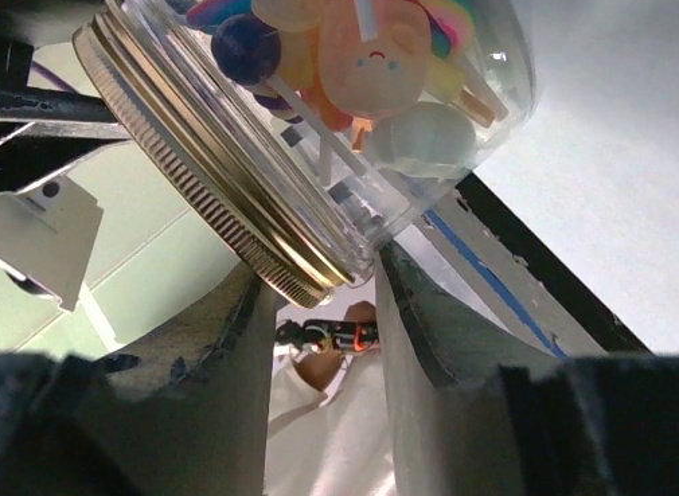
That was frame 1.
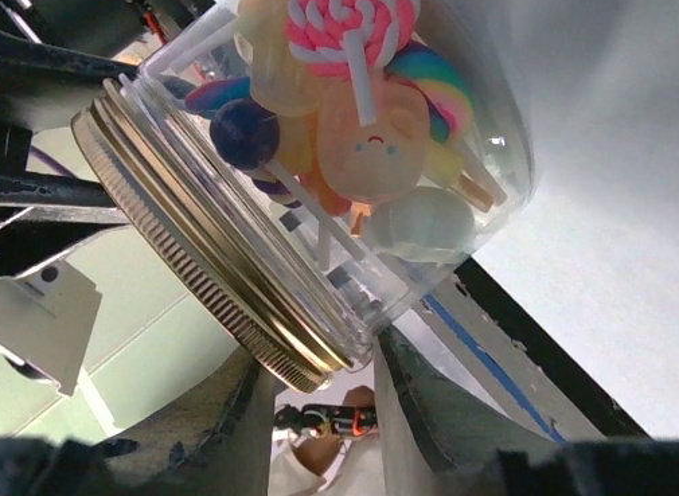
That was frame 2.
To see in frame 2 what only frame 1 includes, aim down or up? Down
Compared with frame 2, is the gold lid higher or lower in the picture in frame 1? Higher
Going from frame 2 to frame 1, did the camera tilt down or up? Down
